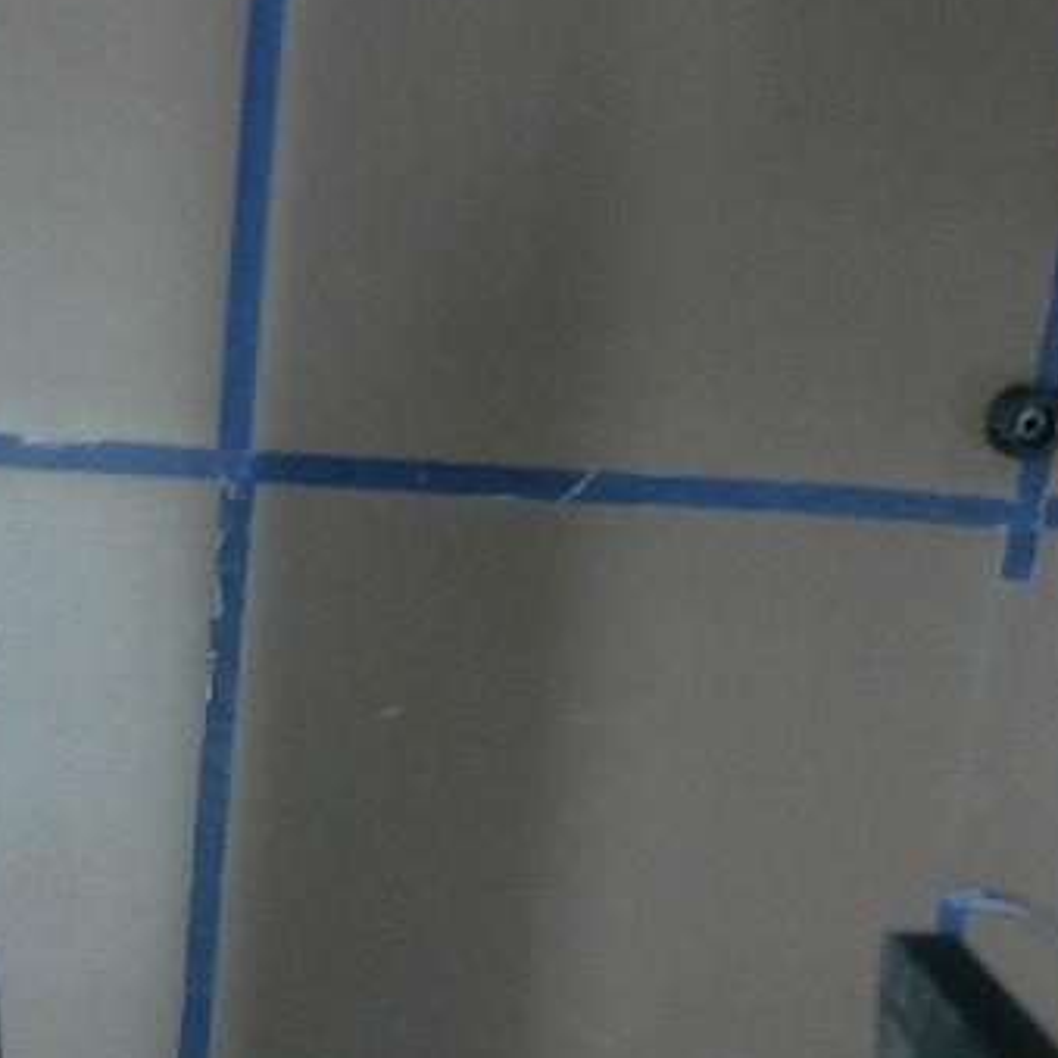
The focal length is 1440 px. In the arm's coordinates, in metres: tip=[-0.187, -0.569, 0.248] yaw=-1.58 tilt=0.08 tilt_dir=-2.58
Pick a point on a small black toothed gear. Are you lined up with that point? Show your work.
Small black toothed gear: at (1031, 416)
Where the gripper would land: (320, 510)
Error right in the image ≈ 0.200 m
Error up in the image ≈ 0.023 m
Image right, in the arm's axes = (cos(yaw), sin(yaw)) = (cos(-1.58), sin(-1.58)) = (-0.009, -1.000)
Image up, in the arm's axes = (-sin(yaw), cos(yaw)) = (1.000, -0.009)
Move = error right × image right + error up × image up = 0.200 × (-0.009, -1.000) + 0.023 × (1.000, -0.009) = (0.021, -0.200) m
Target = tip + move = (-0.187, -0.569) + (0.021, -0.200) = (-0.166, -0.769) m
Distance to move = √(0.021² + (-0.200)²) = 0.201 m
Lined up (within 0.02 m)? 0.201 ≥ 0.02, so no
